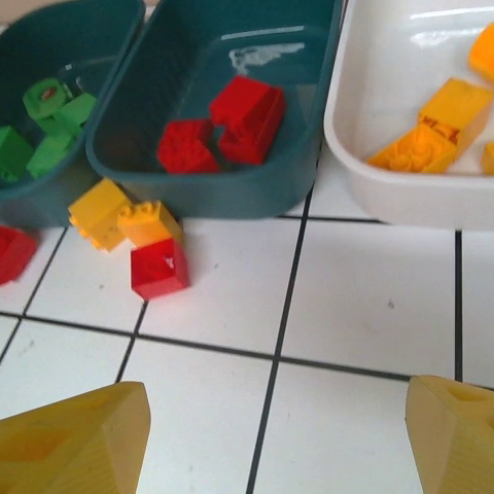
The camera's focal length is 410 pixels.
Is the right half of the image free of the studded yellow brick at 96,210? Yes.
Viewed from the camera, which direction does the red lego at 0,259 move if it trades places with the studded yellow brick at 96,210: left or right? Right.
